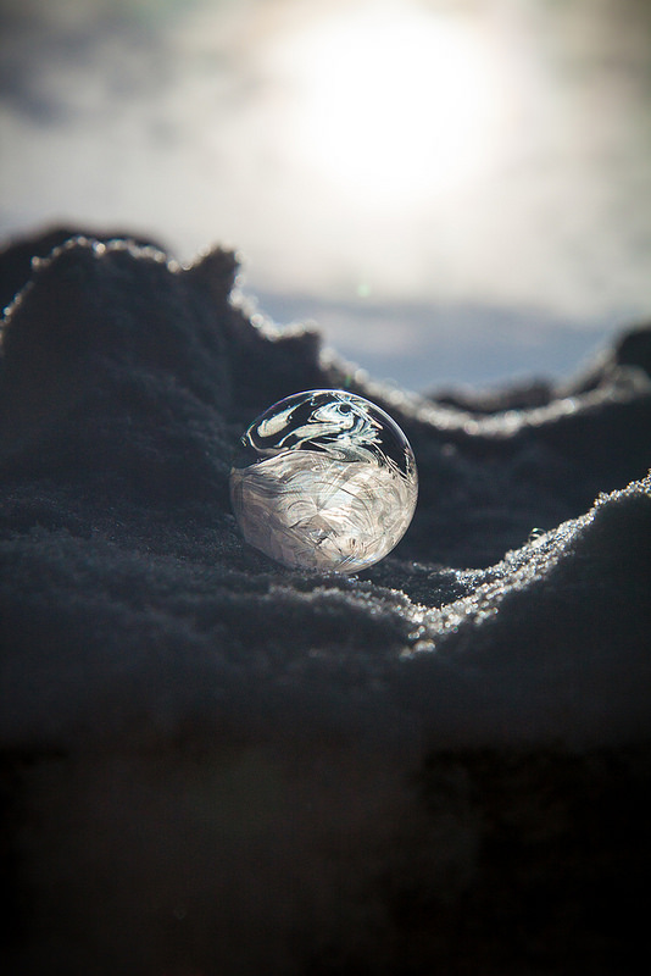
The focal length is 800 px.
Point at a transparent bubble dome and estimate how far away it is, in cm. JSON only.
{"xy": [323, 482], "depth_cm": 16.8}
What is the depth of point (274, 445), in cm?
17.2
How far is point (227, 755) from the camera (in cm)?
11.9
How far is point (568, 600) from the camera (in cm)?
14.2
